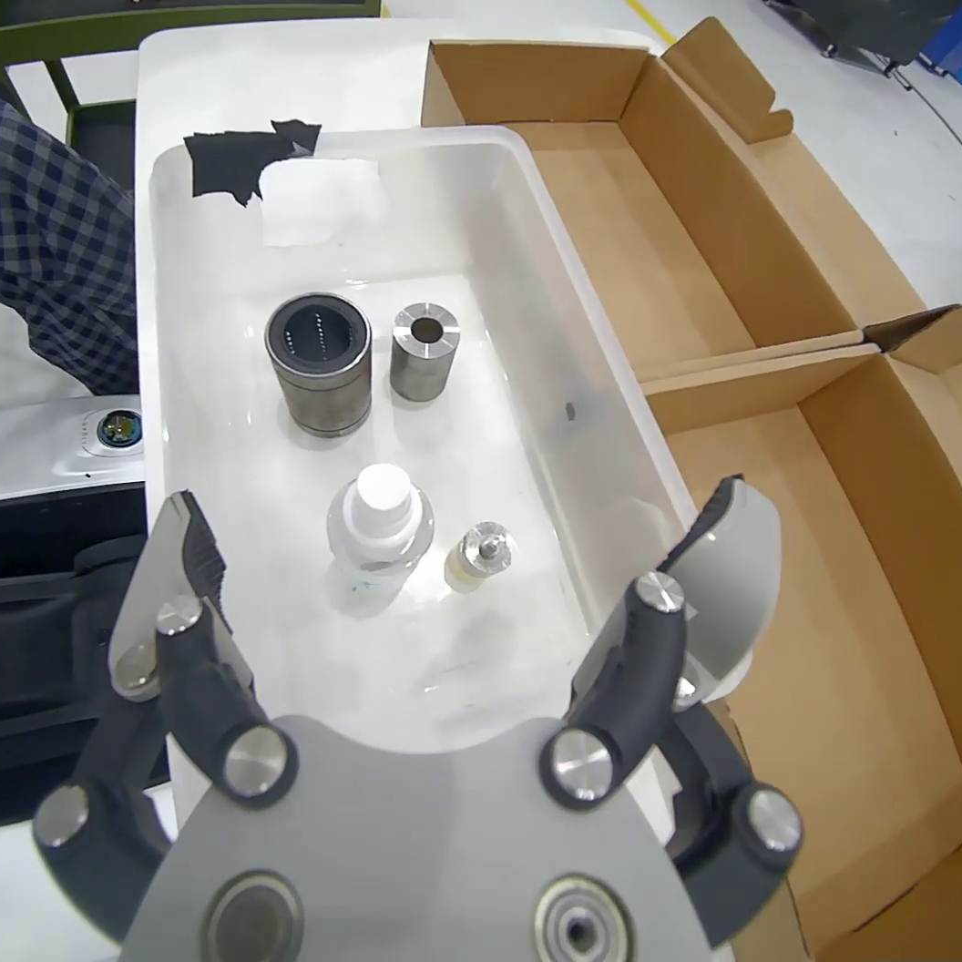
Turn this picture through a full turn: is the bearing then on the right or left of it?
left

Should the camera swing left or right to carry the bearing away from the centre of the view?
right

